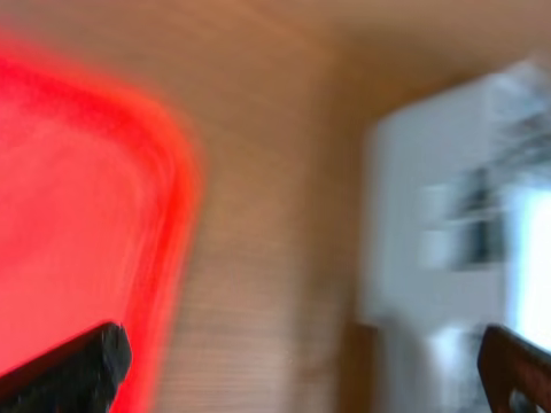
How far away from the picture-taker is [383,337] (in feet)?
0.836

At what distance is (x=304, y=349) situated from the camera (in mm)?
239

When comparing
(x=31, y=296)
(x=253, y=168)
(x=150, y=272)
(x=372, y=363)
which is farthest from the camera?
(x=372, y=363)

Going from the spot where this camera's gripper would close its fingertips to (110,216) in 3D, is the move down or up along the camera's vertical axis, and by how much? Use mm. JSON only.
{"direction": "up", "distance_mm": 30}

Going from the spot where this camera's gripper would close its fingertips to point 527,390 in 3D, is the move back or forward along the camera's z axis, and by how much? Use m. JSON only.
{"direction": "back", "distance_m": 0.023}

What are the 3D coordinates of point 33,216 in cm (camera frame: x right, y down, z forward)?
(-11.1, 0.4, 17.8)

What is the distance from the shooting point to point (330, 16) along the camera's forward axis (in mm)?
273

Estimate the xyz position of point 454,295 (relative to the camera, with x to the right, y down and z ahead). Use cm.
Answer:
(10.5, 5.2, 21.1)

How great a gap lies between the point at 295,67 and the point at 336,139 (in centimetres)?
6.1

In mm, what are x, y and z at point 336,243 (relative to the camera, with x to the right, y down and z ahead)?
(45, 27, 266)

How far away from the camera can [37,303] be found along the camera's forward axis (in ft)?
0.568

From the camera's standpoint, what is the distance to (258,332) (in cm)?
22.5

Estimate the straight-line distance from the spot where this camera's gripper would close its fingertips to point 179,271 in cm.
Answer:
12.7

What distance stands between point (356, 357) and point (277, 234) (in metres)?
0.105

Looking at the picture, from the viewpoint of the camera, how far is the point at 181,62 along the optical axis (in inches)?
8.99

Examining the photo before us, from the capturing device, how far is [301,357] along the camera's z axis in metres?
0.236

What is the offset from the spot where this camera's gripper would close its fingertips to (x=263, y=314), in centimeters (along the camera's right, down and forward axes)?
(-1.3, 3.2, 13.4)

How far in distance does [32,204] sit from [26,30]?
3.45 inches

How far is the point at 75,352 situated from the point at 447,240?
0.678ft

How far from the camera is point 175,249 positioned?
206 mm

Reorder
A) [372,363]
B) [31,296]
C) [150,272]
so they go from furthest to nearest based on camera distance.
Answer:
[372,363]
[150,272]
[31,296]

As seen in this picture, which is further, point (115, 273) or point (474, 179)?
point (474, 179)

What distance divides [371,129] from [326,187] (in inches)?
2.90

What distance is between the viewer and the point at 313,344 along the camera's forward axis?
243 mm

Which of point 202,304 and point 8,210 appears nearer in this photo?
point 8,210

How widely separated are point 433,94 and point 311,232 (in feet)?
0.662

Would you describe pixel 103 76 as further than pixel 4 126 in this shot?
Yes
